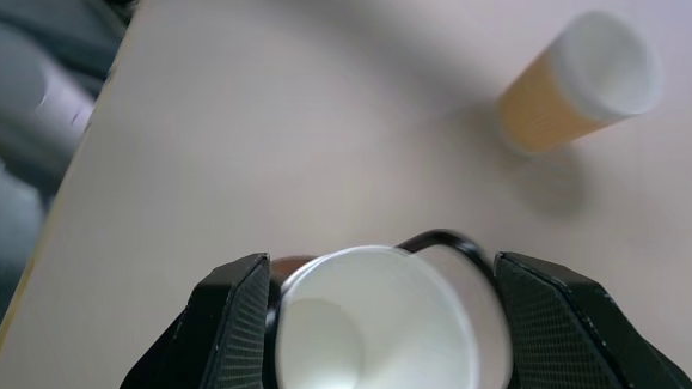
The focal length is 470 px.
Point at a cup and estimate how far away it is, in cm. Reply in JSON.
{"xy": [583, 84], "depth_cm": 27.6}
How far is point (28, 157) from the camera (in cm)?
38.7
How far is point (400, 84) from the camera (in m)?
0.33
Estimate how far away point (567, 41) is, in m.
0.28
